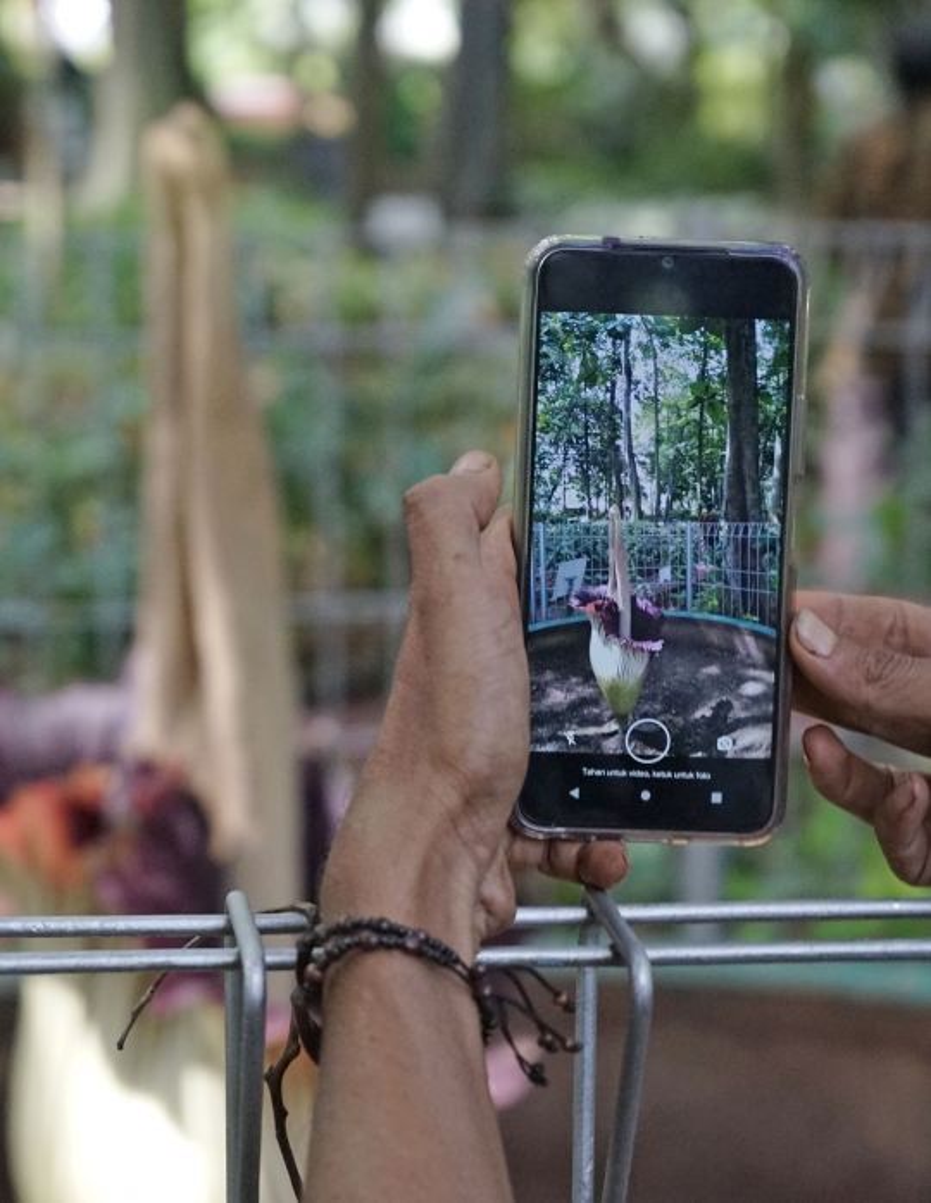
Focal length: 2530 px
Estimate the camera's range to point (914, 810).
Point (914, 810) sits about 73.7 cm away.

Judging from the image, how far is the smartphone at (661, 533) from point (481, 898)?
Around 11.0 cm, point to point.

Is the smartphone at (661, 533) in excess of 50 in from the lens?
No.

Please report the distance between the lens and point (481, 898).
Maybe 67.3 cm.

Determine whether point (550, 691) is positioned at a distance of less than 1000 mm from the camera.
Yes.

